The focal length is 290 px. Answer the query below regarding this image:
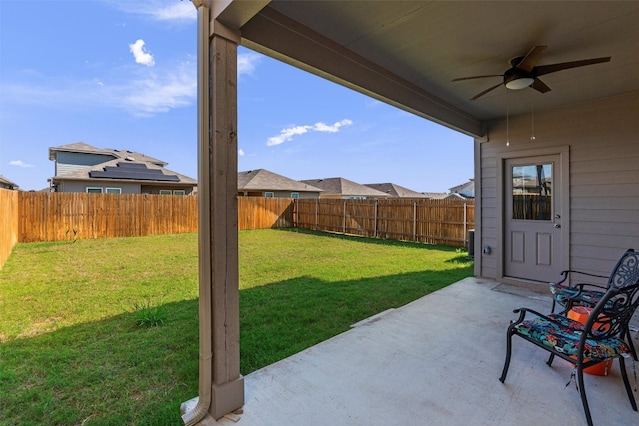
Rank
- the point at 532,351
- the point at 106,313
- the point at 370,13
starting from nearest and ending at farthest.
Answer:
the point at 370,13 < the point at 532,351 < the point at 106,313

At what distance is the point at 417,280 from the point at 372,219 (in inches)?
256

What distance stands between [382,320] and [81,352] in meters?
2.77

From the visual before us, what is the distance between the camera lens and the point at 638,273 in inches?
98.7

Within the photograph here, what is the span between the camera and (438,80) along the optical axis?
317 cm

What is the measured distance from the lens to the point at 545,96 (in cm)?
368

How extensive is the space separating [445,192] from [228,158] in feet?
119

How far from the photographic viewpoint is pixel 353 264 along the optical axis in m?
6.26

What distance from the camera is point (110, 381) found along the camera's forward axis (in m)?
2.09

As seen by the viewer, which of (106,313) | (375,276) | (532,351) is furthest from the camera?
(375,276)

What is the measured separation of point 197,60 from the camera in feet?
5.47

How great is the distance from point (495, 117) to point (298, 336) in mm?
4386

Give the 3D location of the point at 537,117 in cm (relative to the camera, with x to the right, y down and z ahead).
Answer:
(318, -139, 426)

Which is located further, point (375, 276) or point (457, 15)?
point (375, 276)

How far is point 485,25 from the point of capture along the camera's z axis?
7.08 feet

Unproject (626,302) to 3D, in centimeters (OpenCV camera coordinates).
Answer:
(192, 56, 182)

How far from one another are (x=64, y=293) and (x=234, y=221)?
4.01 m

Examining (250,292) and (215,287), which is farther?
(250,292)

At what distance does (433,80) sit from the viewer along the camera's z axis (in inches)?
125

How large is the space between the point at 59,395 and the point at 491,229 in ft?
17.7

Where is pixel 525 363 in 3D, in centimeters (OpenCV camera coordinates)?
(159, 116, 225)

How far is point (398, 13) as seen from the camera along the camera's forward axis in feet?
6.59

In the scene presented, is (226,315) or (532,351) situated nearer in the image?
(226,315)
